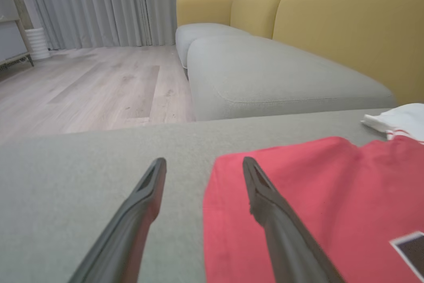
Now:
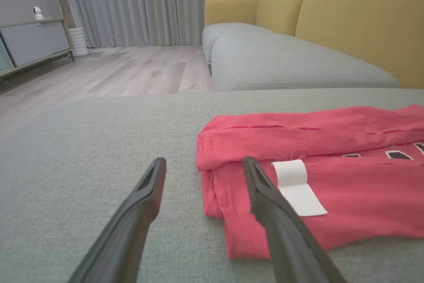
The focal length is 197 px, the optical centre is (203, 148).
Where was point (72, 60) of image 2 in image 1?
[30, 64]
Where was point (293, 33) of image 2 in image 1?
[271, 36]
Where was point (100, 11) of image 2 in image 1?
[61, 9]
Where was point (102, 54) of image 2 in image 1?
[66, 57]
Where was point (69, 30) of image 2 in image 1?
[26, 31]
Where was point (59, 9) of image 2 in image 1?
[14, 8]
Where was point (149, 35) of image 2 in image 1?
[118, 35]
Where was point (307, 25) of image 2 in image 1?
[285, 27]
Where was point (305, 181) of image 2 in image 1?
out of view
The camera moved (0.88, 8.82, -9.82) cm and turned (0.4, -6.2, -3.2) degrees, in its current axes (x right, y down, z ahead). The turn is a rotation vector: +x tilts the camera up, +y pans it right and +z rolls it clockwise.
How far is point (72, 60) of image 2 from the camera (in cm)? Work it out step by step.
Same point in image 1: (30, 64)
Lens distortion: too large to triangulate
Estimated depth ≈ 257.1 cm
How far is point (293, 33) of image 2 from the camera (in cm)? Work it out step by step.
Same point in image 1: (271, 36)
Lens distortion: small
With the camera's turn undone = (271, 36) rotated by (-0.4, 6.2, 3.2) degrees = (302, 37)
Disparity in x = 302 − 293 = 9 px, too small to triangulate
Estimated depth ≈ 148.0 cm
